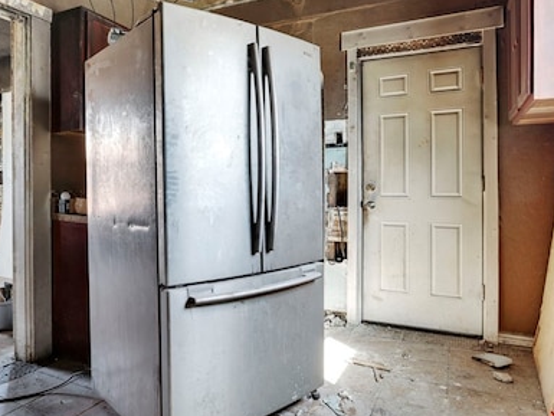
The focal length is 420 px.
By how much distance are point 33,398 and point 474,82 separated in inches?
142

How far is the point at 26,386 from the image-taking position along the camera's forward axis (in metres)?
2.35

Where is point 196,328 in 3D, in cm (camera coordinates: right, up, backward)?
(-35, -51, -180)

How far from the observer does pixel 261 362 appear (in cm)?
205

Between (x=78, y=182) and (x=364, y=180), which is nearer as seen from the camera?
(x=78, y=182)

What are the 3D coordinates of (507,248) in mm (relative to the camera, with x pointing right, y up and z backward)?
(1631, -281, -3329)

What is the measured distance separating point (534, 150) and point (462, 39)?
0.96 m

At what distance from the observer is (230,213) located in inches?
74.7

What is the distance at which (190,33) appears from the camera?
1.72 metres

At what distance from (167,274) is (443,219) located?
2446mm

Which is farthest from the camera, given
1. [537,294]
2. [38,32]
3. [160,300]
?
[537,294]

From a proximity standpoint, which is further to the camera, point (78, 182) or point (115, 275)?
point (78, 182)

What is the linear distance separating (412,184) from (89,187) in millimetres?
2458

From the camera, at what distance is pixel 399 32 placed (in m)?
3.44

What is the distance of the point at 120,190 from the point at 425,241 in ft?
8.09

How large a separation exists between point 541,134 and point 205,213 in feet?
8.60

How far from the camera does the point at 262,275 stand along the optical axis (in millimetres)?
2026

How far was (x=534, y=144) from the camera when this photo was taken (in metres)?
3.24

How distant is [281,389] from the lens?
7.07 ft

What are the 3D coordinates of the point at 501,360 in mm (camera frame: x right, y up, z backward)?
(1401, -965, -2968)

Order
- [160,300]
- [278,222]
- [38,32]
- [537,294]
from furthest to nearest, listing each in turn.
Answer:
[537,294]
[38,32]
[278,222]
[160,300]

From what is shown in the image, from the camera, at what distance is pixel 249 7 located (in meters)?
3.91

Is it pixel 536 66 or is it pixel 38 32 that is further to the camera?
pixel 38 32
